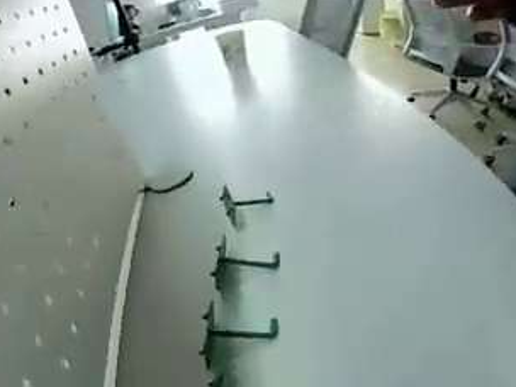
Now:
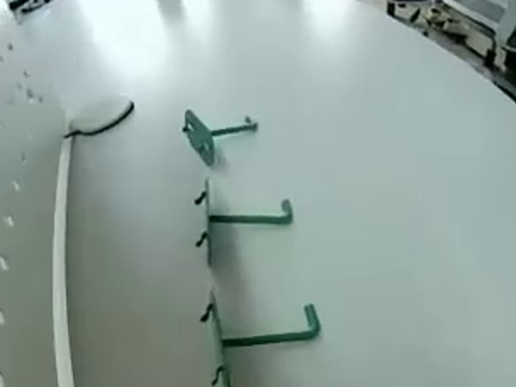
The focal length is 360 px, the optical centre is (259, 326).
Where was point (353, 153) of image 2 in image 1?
[339, 224]
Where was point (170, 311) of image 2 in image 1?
[190, 319]
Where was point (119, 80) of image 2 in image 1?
[186, 148]
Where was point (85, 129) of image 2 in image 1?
[155, 187]
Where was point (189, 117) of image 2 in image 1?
[225, 190]
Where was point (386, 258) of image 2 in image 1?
[339, 299]
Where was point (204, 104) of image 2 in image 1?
[243, 180]
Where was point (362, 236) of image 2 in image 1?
[326, 283]
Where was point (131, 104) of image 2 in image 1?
[192, 171]
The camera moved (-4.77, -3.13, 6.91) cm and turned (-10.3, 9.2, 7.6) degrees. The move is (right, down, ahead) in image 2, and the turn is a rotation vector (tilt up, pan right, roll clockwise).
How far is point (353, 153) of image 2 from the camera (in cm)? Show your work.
Same point in image 1: (339, 224)
Lens distortion: too large to triangulate
Depth: about 18.3 cm
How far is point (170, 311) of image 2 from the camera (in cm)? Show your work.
Same point in image 1: (190, 319)
Lens distortion: small
With the camera's turn undone = (190, 319) rotated by (10.3, -9.2, -7.6) degrees = (121, 265)
Shift in x = 121 - 170 = -49 px
Pixels from centre = 121 - 259 = -138 px
Depth = (focal length * move right - pixels from centre * move ahead) / shift = (360 * (-4.77) - (-138) * 6.91) / (-49) = (-1717.2 - (-953.58)) / (-49) = -763.62 / (-49) = 15.6 cm
